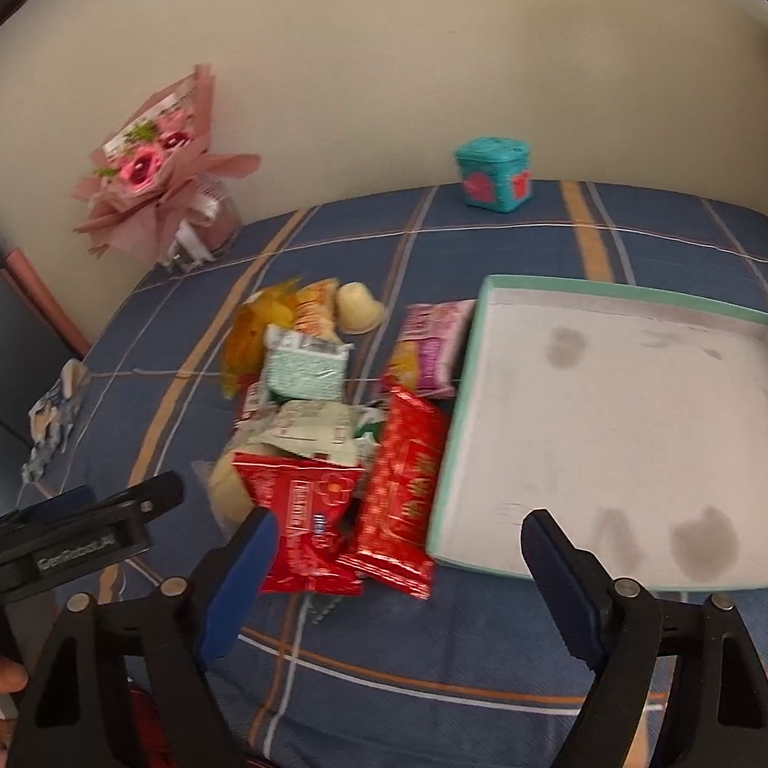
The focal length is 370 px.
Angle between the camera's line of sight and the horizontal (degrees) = 49
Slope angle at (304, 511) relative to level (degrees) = 32
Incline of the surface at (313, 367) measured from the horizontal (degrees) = 52
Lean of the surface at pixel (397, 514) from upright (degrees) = 44
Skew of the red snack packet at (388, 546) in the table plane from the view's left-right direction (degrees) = 73
